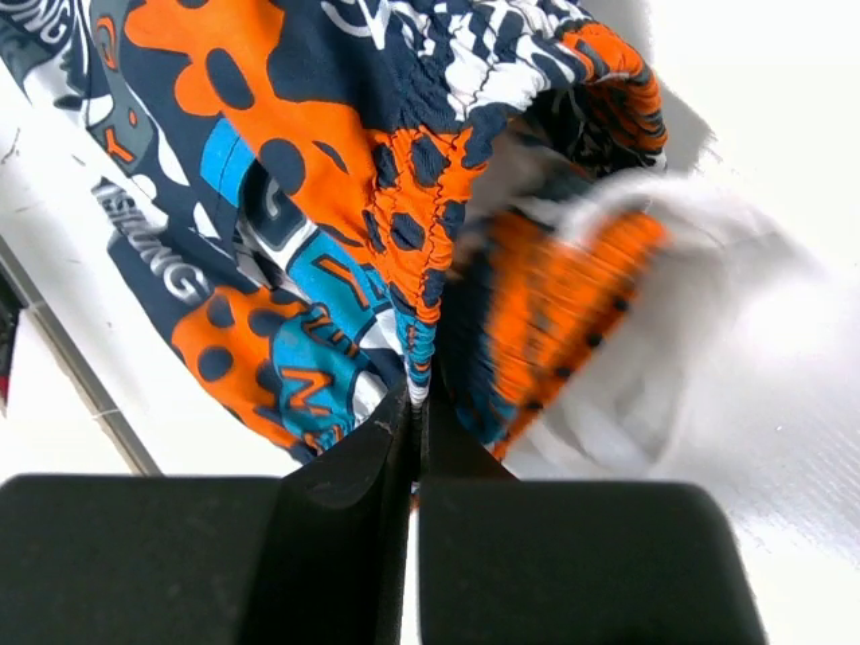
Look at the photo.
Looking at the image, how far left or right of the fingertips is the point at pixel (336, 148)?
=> 0.019 metres to the left
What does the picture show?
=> A dark gripper is holding the gathered edge of a navy, orange, teal and white patterned garment or cloth above a white surface.
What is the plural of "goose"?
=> Geese
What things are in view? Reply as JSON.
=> ["patterned fabric", "black gripper fingers", "white surface"]
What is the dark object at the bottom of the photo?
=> The gripper's fingers
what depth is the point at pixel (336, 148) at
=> 0.125 metres
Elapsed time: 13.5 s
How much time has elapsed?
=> 13.5 s
